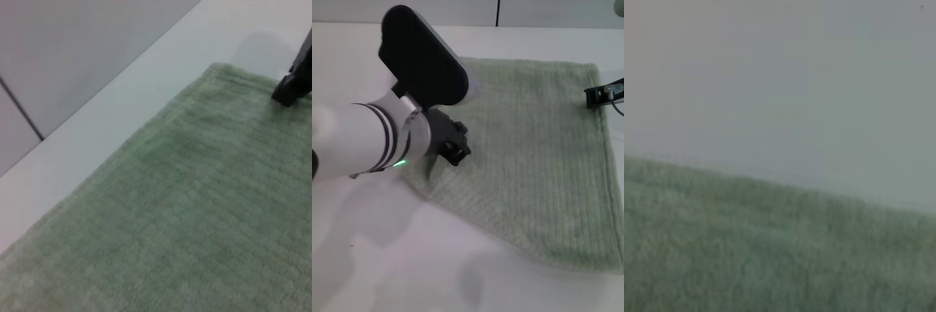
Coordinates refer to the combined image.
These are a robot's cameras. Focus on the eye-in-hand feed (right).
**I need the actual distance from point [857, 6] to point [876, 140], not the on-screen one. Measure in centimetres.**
6.3 centimetres.

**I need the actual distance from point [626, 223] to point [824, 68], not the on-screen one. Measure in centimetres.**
8.6 centimetres.

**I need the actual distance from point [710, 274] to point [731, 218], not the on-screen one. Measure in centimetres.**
1.9 centimetres.

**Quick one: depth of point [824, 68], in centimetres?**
29.0 centimetres.

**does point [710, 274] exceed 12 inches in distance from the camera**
Nope.

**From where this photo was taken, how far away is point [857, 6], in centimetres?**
30.6 centimetres.

